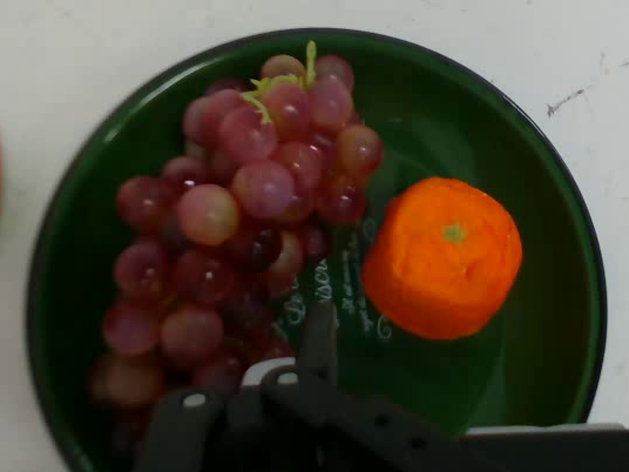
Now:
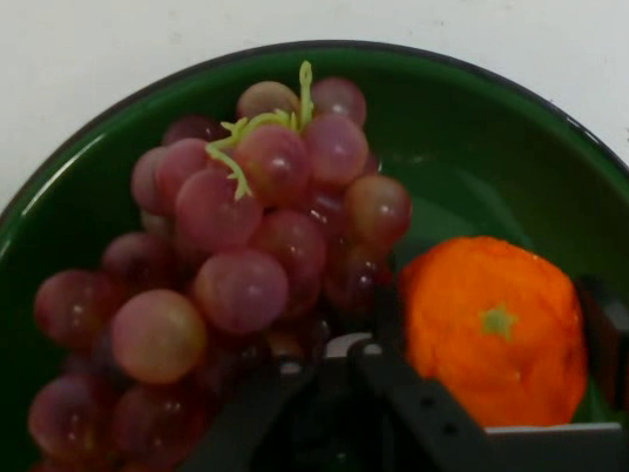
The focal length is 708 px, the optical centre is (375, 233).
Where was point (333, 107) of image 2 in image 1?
[330, 76]
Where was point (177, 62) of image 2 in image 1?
[210, 40]
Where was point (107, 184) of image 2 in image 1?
[161, 124]
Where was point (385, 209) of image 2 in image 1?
[363, 149]
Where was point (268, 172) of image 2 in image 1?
[282, 113]
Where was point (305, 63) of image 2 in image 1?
[311, 43]
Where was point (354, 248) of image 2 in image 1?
[340, 175]
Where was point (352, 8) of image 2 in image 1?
[345, 5]
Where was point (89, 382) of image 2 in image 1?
[158, 247]
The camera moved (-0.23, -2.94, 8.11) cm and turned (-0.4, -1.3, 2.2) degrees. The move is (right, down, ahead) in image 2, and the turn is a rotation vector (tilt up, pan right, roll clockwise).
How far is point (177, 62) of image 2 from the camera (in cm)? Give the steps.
Same point in image 1: (210, 40)
Lens distortion: small
Corrected for the turn = (210, 40) rotated by (0.4, 1.3, -2.2) degrees = (219, 42)
Disparity in x = 219 − 177 = 42 px
Pixels from centre = 219 − 375 = -156 px
Depth = (focal length × move right − pixels from centre × move ahead) ÷ disparity = (708 × (-0.23) − (-156) × 8.11) ÷ 42 = (-162.84 − (-1265.16)) ÷ 42 = 1102.32 ÷ 42 = 26.2 cm
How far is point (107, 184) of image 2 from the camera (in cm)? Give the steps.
Same point in image 1: (161, 124)
Lens distortion: small
Corrected for the turn = (161, 124) rotated by (0.4, 1.3, -2.2) degrees = (174, 128)
Disparity in x = 174 − 107 = 67 px
Pixels from centre = 174 − 375 = -201 px
Depth = (focal length × move right − pixels from centre × move ahead) ÷ disparity = (708 × (-0.23) − (-201) × 8.11) ÷ 67 = (-162.84 − (-1630.11)) ÷ 67 = 1467.27 ÷ 67 = 21.9 cm
